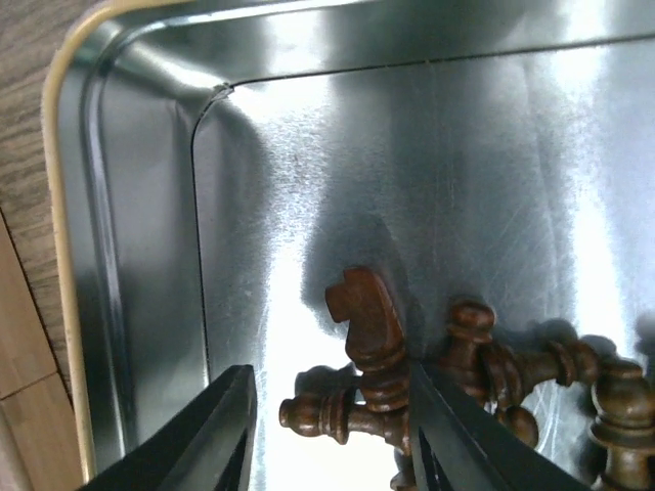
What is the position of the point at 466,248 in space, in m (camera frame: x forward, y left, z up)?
(0.111, -0.039, -0.001)

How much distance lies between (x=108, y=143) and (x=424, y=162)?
0.256ft

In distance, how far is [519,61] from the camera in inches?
4.01

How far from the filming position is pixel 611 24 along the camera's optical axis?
0.091 metres

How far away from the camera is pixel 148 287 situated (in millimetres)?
101

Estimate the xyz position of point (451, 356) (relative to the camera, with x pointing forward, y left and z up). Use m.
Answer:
(0.106, -0.034, -0.030)

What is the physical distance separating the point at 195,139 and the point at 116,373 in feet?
0.232

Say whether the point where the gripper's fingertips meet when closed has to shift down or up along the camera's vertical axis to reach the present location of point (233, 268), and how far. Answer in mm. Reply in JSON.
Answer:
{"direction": "up", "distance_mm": 27}

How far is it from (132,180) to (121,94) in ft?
0.063

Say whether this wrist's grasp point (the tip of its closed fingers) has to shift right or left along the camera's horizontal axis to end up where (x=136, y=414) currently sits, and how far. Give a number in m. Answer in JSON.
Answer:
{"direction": "left", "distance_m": 0.047}

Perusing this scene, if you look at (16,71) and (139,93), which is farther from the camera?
(16,71)

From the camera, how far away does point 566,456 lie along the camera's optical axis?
0.368ft

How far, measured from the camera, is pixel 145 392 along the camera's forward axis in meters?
0.098

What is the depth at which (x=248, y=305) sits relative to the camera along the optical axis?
0.127m

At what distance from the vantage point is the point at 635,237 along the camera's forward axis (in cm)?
10.2

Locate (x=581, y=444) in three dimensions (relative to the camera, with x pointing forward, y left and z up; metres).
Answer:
(0.111, -0.072, -0.056)

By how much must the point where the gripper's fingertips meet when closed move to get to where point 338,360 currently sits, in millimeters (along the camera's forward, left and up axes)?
(28, -2, -1)

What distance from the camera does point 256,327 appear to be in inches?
5.01

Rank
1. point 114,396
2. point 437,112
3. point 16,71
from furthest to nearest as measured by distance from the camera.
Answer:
1. point 16,71
2. point 437,112
3. point 114,396

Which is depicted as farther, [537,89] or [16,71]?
[16,71]

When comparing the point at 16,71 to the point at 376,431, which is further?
the point at 16,71

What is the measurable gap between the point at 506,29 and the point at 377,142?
4.0cm

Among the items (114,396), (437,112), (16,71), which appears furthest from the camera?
(16,71)

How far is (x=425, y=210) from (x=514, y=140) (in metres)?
0.029

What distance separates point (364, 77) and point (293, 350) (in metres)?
0.084

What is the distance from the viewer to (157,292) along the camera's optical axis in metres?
0.104

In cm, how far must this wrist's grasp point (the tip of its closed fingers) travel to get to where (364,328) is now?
2.0
